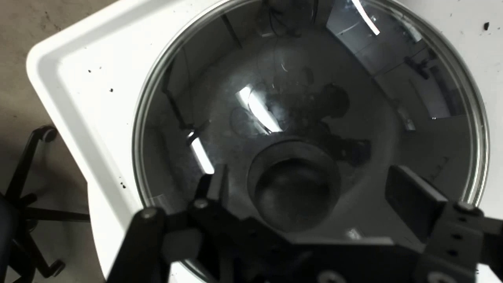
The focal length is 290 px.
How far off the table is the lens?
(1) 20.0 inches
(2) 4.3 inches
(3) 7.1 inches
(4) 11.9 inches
4
